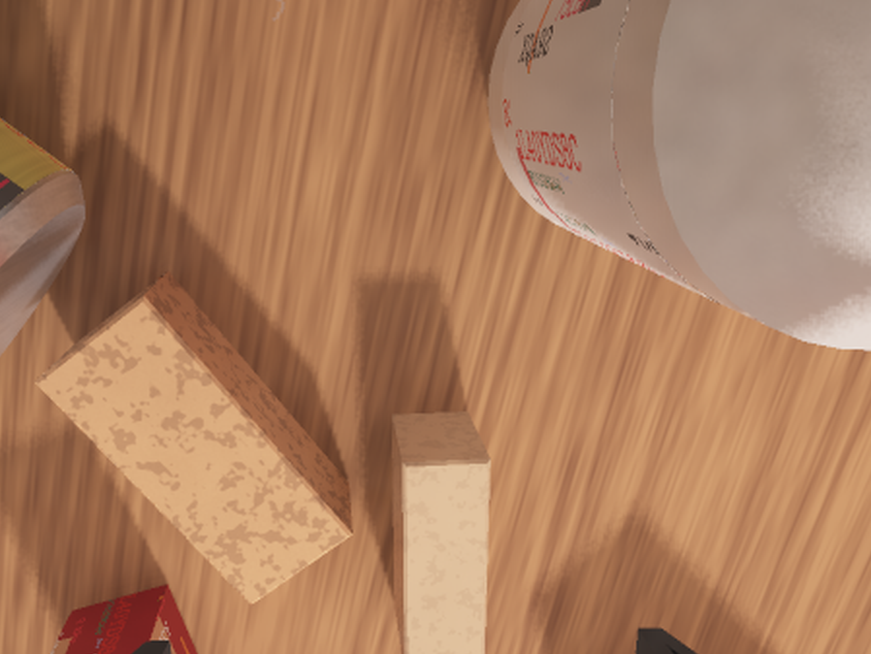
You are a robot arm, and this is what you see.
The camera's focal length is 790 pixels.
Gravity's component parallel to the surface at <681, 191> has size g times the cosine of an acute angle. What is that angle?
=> 36 deg
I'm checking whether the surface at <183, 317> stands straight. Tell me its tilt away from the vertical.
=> 0 deg
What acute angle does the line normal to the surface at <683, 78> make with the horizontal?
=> 36 deg
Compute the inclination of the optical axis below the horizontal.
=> 73 deg
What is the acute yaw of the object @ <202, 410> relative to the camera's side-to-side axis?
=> 55 deg
